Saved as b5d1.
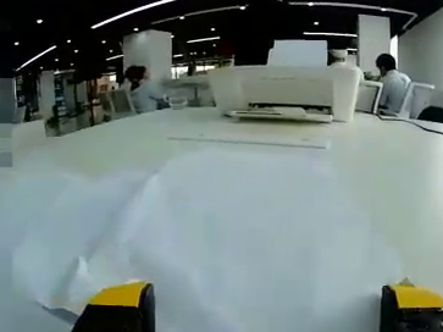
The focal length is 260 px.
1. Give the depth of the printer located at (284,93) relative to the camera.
694 millimetres
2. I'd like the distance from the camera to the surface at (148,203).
231 millimetres
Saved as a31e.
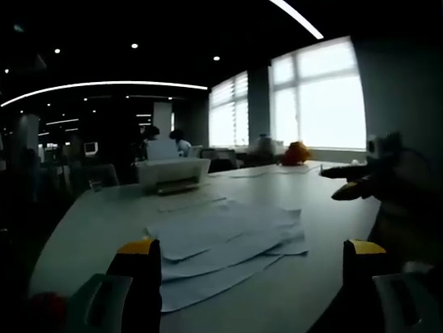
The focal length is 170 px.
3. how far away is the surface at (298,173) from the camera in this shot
1193 millimetres
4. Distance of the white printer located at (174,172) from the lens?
925 millimetres
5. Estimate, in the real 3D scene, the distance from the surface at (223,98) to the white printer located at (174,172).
3988 millimetres
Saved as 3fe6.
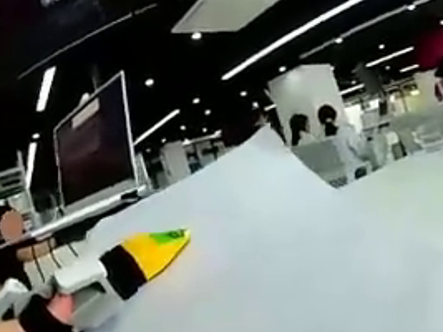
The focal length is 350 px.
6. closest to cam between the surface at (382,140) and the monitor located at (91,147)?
the monitor located at (91,147)
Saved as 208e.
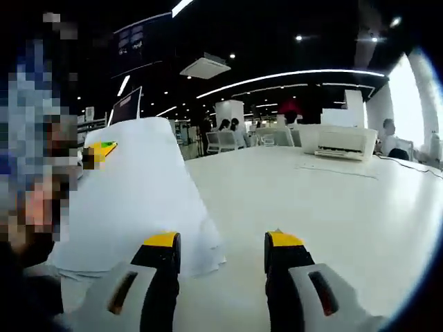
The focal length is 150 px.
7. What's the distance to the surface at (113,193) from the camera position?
162 millimetres
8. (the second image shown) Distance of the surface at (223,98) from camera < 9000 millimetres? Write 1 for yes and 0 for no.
1
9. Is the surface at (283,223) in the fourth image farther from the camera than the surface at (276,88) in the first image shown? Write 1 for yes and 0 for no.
0
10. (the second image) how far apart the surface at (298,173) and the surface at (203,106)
4900 millimetres
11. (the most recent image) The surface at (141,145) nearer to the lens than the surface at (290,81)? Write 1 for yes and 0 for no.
1
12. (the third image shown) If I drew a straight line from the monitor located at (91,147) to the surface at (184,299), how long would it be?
638 millimetres
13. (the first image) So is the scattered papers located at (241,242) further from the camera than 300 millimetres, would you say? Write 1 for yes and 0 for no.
0
